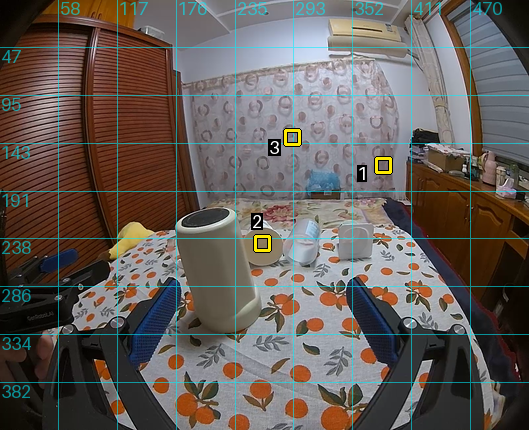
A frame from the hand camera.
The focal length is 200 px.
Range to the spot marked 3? 2.02 meters
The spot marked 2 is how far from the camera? 0.34 meters
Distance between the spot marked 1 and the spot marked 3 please 1.02 meters
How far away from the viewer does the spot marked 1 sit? 1.83 meters
